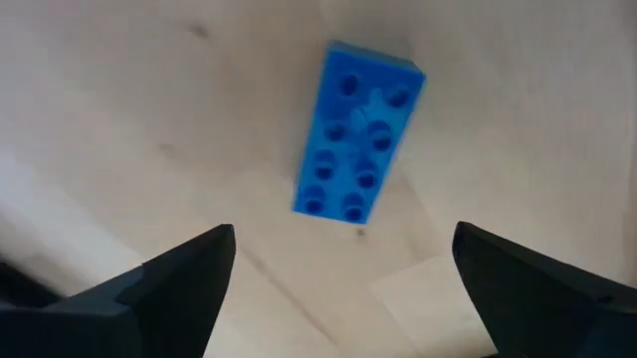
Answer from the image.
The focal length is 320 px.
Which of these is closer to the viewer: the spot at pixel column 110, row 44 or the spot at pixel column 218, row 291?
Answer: The spot at pixel column 218, row 291.
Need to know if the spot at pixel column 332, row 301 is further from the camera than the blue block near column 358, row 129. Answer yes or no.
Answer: Yes.
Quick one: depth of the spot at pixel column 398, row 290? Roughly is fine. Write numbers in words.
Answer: Twenty centimetres.
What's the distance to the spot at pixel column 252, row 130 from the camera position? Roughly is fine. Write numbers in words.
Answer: Fourteen centimetres.
